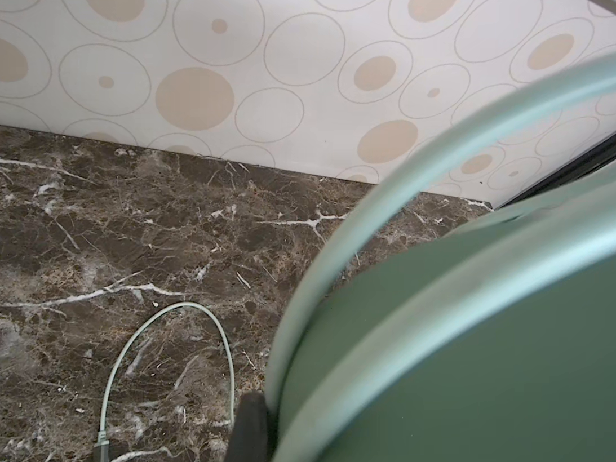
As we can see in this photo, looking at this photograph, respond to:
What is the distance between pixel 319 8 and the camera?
1.366 ft

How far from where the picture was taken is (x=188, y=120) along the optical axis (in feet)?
1.699

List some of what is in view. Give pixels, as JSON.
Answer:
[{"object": "stiff headband", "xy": [559, 358]}]

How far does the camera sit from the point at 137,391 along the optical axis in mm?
400

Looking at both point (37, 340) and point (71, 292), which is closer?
point (37, 340)

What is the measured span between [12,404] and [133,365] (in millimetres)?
109

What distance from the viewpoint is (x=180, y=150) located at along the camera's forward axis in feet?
1.829

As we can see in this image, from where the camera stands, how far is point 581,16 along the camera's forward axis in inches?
19.70

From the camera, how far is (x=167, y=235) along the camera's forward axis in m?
0.491

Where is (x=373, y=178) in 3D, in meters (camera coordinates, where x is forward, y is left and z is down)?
(0.738, -0.122, -0.098)

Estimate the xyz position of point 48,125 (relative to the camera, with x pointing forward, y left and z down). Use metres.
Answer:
(0.465, 0.346, -0.132)

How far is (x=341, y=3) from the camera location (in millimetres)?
415

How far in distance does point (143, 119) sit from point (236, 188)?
163mm

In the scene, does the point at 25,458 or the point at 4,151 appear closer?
the point at 25,458

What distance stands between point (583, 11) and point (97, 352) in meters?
0.696

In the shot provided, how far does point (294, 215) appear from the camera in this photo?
61.1 cm

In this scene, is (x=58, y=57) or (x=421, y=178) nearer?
(x=421, y=178)

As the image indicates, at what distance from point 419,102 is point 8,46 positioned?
0.541 metres
